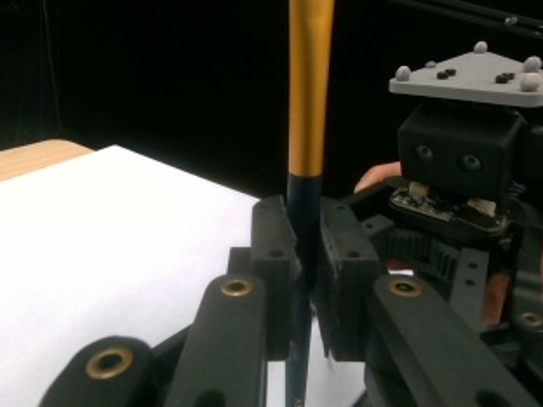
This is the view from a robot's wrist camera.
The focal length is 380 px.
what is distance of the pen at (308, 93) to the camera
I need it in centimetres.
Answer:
7.8 cm
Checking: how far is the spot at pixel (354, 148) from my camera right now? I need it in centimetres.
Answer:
107.8 cm
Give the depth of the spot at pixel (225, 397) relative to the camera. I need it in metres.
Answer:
0.047 m
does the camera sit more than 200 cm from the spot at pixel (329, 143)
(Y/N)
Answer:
N
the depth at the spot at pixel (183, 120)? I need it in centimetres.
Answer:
123.1 cm
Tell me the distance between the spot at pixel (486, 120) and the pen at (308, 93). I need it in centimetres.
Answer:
11.3 cm
